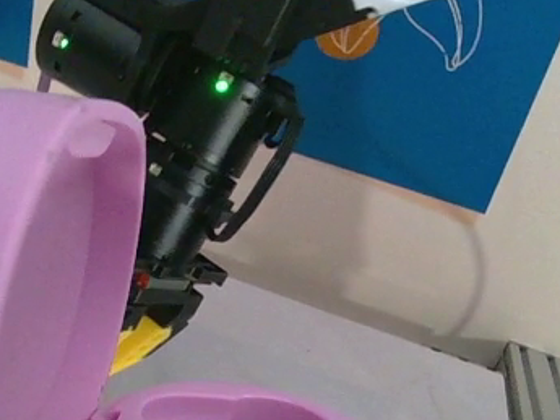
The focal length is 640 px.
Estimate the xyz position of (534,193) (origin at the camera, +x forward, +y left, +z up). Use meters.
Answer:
(0.647, -0.250, 0.015)

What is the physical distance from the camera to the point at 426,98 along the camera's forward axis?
25.41 inches

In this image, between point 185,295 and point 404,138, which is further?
point 404,138

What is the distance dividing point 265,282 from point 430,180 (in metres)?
0.219

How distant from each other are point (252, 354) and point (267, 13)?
0.328 m

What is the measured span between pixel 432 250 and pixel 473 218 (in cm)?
5.4

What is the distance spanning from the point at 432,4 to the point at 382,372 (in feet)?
1.128

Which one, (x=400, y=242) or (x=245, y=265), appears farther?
(x=245, y=265)

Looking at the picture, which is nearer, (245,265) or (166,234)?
(166,234)

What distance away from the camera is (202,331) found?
1.820ft

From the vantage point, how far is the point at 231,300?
61.9 cm

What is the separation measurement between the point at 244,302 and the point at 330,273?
0.134 metres

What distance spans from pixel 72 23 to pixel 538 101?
45.3 cm

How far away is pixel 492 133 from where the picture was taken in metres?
0.640

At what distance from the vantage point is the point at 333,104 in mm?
668

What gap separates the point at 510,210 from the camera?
0.657 m

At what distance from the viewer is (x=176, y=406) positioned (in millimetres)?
81

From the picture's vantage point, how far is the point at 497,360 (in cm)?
70.7

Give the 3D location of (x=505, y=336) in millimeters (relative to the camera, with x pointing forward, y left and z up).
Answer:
(697, -245, -138)

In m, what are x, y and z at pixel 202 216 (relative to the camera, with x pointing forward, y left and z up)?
(0.337, 0.041, -0.004)

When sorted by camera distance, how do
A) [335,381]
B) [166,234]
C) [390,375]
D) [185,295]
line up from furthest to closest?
[390,375] → [335,381] → [185,295] → [166,234]

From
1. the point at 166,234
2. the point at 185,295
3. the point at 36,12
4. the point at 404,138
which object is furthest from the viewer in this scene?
the point at 36,12

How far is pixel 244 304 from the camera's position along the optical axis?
2.041ft
